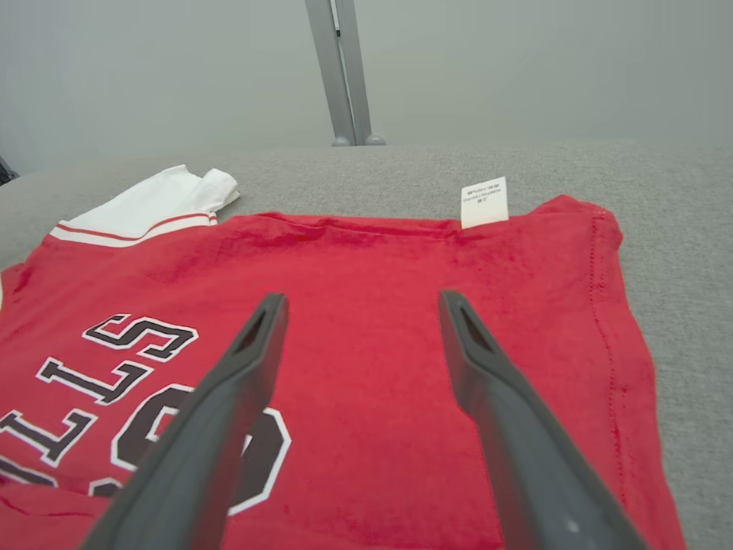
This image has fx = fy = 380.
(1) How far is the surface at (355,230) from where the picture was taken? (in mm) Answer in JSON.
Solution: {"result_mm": 248}
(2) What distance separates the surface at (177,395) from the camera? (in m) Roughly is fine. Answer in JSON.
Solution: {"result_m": 0.18}
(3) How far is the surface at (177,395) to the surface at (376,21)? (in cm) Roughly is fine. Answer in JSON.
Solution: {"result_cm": 61}
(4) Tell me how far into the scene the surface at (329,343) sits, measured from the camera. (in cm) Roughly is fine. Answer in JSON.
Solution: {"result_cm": 19}
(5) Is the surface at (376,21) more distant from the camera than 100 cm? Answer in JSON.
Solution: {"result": false}
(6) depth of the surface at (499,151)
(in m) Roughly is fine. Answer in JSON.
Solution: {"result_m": 0.34}
